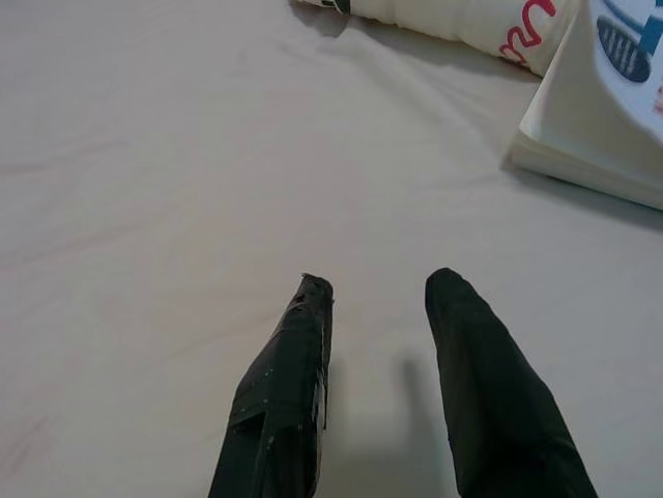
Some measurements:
From where the camera stands, is point (328,237) or point (266,89) closer?
point (328,237)
What's the spatial distance between point (264,163) and point (266,89)? No need to be exact.
about 81mm
How far would I have to move to get from point (408,104) to point (328,237) in a straight line? No need to be exact.
about 115mm
